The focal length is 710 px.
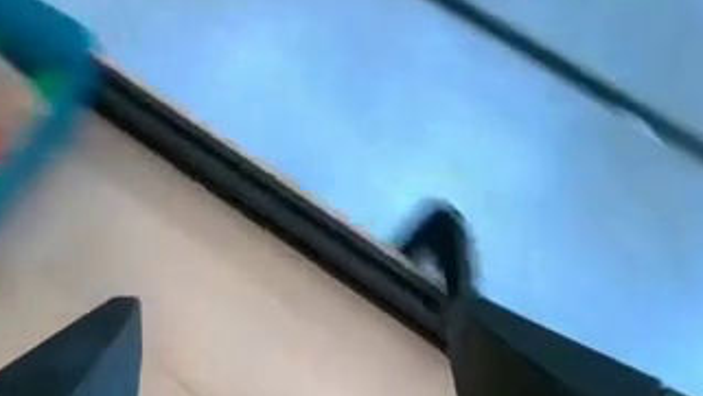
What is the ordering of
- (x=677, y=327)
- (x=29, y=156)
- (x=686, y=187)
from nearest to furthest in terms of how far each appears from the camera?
1. (x=29, y=156)
2. (x=677, y=327)
3. (x=686, y=187)

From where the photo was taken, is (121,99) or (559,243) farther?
(559,243)

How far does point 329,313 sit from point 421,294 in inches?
2.00

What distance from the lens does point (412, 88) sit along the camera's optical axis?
1436 millimetres

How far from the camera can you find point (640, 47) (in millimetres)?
1640

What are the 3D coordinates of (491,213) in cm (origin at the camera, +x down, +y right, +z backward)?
(2.9, 24.3, -134.3)

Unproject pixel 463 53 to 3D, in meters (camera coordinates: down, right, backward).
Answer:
(-0.295, 0.219, -1.522)

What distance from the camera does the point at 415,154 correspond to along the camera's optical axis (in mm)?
1359

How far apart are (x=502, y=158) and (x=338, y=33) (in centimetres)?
40.3

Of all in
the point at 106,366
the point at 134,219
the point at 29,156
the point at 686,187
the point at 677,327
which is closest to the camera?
the point at 106,366

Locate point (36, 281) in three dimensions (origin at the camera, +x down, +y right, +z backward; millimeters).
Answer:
(43, -163, -344)

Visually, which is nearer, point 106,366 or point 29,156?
point 106,366

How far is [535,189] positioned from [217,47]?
2.149 feet

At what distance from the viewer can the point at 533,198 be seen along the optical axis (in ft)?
4.556

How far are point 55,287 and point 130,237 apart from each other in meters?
0.048

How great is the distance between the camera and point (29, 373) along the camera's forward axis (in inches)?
2.85

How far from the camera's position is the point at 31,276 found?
0.344m

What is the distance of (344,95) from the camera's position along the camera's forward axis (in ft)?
4.525

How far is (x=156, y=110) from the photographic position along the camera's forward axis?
402mm

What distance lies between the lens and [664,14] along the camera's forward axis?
1.708 meters

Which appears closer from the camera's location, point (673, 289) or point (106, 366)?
point (106, 366)

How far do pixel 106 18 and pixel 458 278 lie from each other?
112.4 cm

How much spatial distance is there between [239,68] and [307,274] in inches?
39.46
